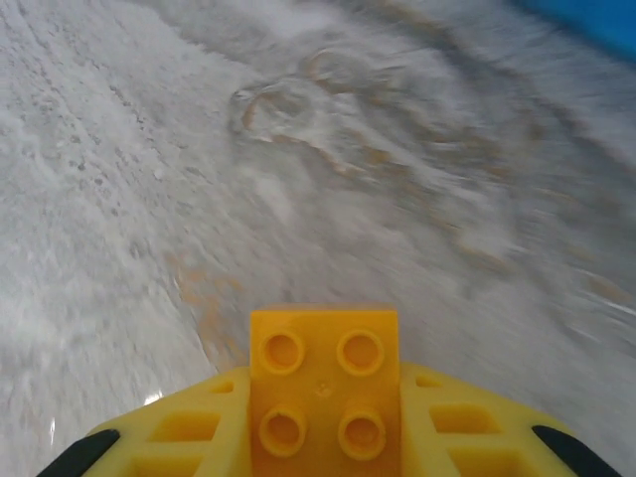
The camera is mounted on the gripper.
How far away does the spot at (310, 196) sit from the point where this was shot?
Answer:
12.6 centimeters.
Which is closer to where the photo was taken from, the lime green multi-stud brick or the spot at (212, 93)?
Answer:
I don't see any lime green multi-stud brick in this image.
Does this frame include the orange brick?
Answer:
Yes.
